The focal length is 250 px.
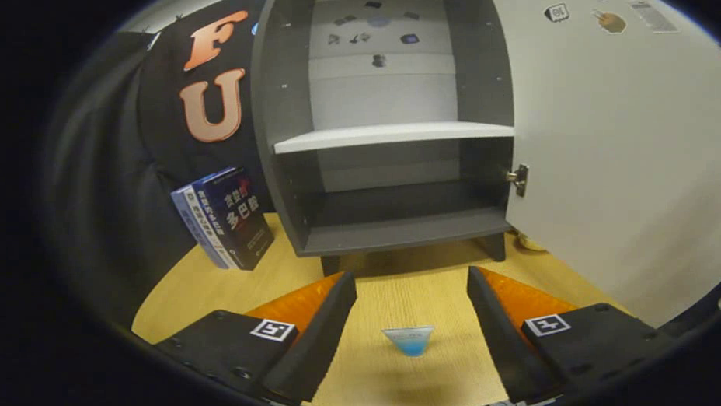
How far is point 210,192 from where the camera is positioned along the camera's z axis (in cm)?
44.7

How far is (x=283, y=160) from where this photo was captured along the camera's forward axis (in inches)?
15.99

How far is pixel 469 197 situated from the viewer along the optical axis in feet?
1.849

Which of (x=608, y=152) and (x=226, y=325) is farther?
(x=608, y=152)

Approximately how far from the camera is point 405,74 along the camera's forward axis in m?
0.556

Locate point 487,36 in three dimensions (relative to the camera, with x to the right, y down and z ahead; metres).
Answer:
(0.222, -0.364, 0.336)

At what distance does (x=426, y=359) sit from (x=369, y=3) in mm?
868

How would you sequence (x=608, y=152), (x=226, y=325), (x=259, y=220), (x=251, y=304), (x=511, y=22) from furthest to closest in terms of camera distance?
(x=259, y=220), (x=251, y=304), (x=511, y=22), (x=608, y=152), (x=226, y=325)

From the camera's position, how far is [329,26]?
503mm

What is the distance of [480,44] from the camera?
0.374 metres

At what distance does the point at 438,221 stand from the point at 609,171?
1.109ft

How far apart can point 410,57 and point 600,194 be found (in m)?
0.558

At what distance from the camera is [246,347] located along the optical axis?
0.069 metres

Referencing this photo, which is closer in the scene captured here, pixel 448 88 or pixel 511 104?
pixel 511 104

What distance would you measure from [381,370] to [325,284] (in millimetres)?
250

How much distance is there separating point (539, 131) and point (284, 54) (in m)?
0.449

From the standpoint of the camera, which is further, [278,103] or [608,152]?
[278,103]

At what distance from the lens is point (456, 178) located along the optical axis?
0.683 m

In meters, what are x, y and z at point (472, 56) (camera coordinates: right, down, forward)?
(0.226, -0.364, 0.422)

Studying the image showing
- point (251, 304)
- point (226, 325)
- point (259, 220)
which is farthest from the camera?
point (259, 220)

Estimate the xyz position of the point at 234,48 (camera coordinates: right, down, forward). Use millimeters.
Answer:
(-497, -608, 669)

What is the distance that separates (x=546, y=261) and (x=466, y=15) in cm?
64.3

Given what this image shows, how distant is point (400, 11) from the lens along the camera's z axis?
47.5 centimetres
